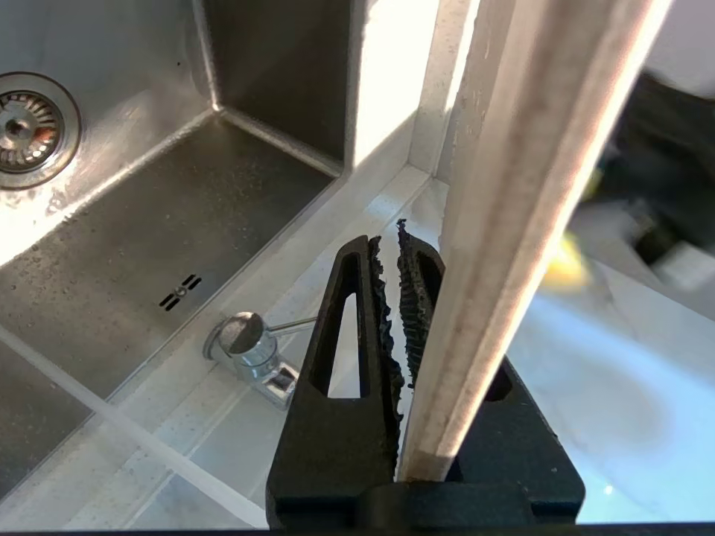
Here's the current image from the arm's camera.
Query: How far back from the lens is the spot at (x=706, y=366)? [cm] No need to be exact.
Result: Approx. 62cm
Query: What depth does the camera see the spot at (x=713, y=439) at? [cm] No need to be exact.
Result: Approx. 56cm
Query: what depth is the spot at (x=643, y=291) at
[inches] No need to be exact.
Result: Approx. 27in
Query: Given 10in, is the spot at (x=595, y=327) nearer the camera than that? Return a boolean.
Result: False
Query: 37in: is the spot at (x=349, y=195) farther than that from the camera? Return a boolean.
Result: False
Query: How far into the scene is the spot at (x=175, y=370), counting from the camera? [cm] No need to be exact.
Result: Approx. 48cm
